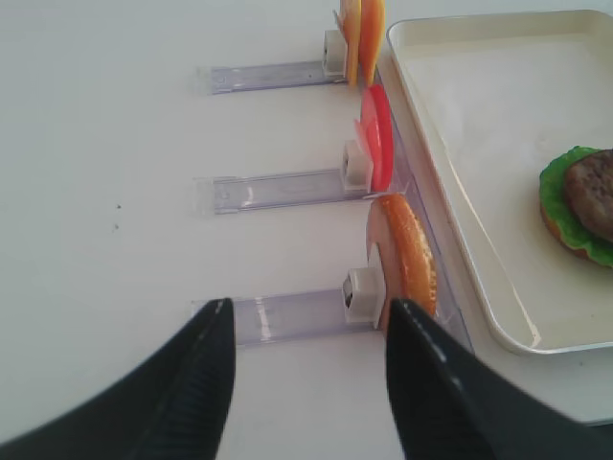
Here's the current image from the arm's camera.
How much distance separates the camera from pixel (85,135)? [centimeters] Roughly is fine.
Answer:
Approx. 43 cm
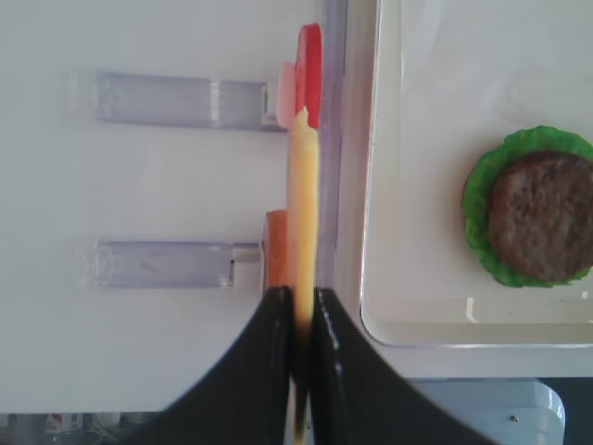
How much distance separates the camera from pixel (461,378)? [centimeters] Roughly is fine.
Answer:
Approx. 37 cm
